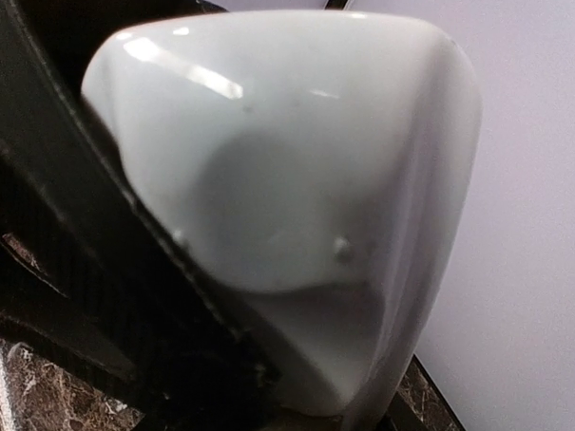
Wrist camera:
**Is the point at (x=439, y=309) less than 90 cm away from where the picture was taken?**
Yes

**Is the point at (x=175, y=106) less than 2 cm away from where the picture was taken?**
No

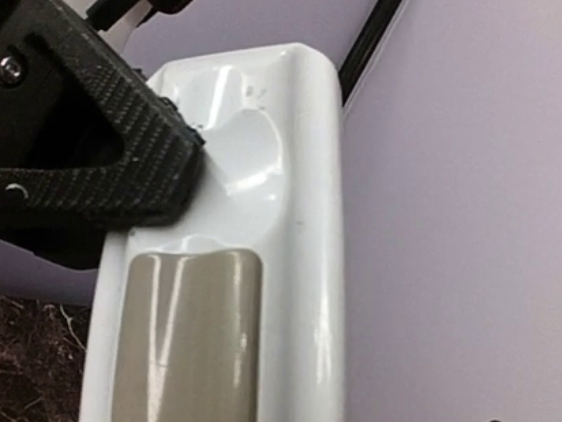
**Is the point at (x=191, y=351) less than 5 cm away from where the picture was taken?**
No

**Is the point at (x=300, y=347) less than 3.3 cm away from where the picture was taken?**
No

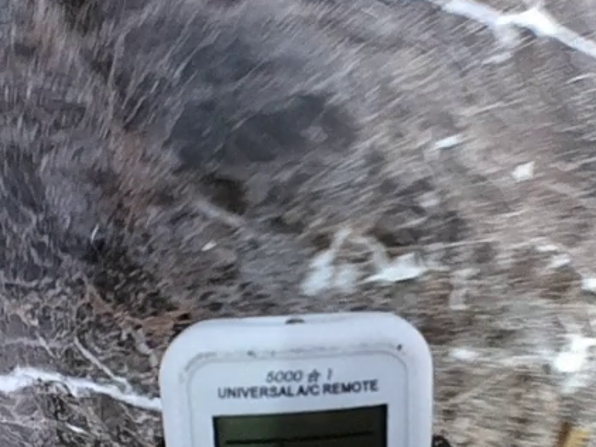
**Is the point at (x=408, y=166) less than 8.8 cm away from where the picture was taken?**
No

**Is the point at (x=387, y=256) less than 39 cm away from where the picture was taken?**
Yes

